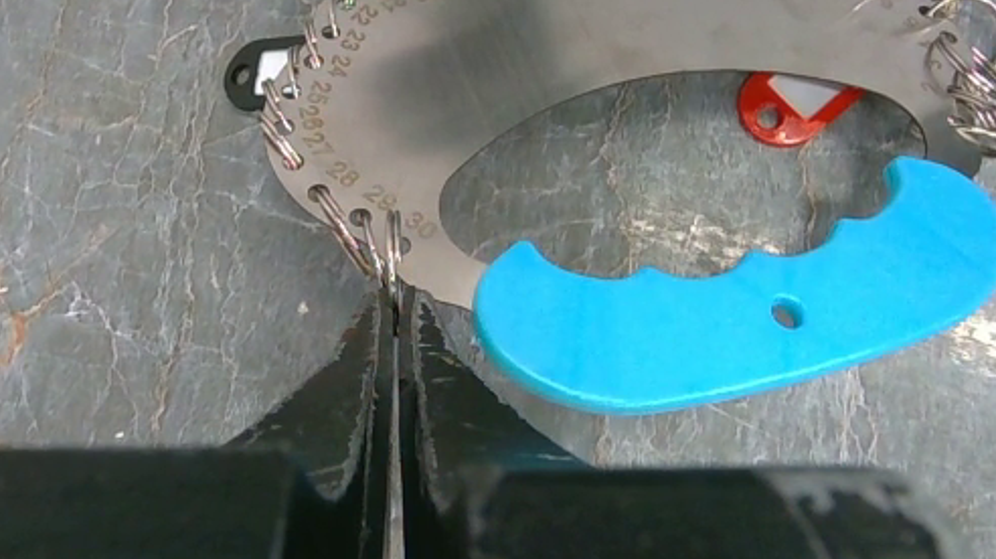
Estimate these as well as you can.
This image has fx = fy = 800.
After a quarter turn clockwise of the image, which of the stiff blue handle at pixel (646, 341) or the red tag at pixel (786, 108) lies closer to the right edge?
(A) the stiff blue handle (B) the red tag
(B) the red tag
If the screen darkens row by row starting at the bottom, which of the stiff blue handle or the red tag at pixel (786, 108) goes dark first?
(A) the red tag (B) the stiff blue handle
(B) the stiff blue handle
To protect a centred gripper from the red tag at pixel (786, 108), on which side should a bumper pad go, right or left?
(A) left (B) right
(B) right
